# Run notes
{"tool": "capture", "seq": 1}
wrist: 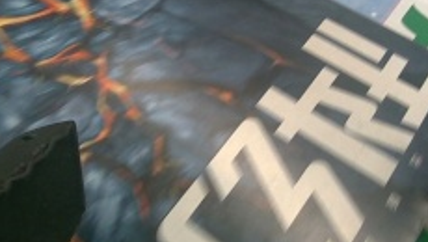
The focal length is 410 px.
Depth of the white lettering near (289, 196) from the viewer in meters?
The picture puts the white lettering near (289, 196) at a depth of 0.101 m.
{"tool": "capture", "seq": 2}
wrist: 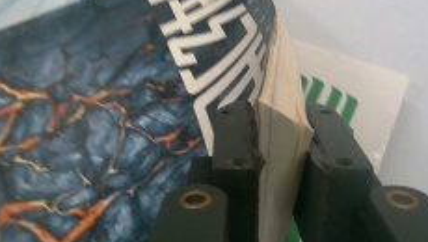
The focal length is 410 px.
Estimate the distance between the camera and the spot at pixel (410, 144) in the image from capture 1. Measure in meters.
The camera's distance to the spot at pixel (410, 144) in the image from capture 1 comes out to 0.105 m.
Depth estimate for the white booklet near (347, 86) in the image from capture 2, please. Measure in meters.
The distance between the lens and the white booklet near (347, 86) in the image from capture 2 is 0.179 m.
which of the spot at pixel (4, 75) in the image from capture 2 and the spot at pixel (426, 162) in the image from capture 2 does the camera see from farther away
Of the two, the spot at pixel (4, 75) in the image from capture 2 and the spot at pixel (426, 162) in the image from capture 2, the farther is the spot at pixel (4, 75) in the image from capture 2.
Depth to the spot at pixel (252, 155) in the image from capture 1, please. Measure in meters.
The estimated depth of the spot at pixel (252, 155) in the image from capture 1 from the camera is 0.107 m.
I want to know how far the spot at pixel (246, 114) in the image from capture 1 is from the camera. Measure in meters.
The spot at pixel (246, 114) in the image from capture 1 sits 0.113 m from the camera.
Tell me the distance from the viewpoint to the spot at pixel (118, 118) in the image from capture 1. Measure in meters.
The range from the camera to the spot at pixel (118, 118) in the image from capture 1 is 0.115 m.
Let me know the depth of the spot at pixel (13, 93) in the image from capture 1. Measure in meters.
From where the picture was taken, the spot at pixel (13, 93) in the image from capture 1 is about 0.121 m away.
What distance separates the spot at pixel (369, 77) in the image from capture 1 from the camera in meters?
The picture puts the spot at pixel (369, 77) in the image from capture 1 at a depth of 0.115 m.
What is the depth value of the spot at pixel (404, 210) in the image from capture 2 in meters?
From where the picture was taken, the spot at pixel (404, 210) in the image from capture 2 is about 0.066 m away.
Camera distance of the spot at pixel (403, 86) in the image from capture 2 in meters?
From the lens, the spot at pixel (403, 86) in the image from capture 2 is about 0.174 m away.
